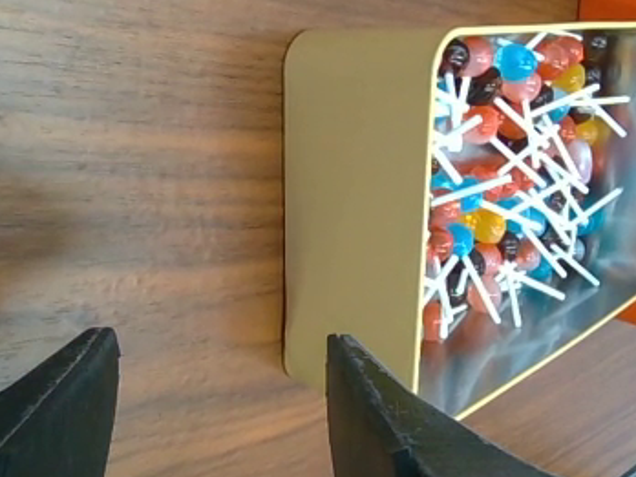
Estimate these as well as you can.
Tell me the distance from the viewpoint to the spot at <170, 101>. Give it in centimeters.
17.7

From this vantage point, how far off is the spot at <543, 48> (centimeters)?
29.2

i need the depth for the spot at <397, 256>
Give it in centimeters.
18.9

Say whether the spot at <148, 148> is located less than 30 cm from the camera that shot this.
Yep

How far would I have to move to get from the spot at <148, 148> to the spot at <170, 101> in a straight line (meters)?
0.013

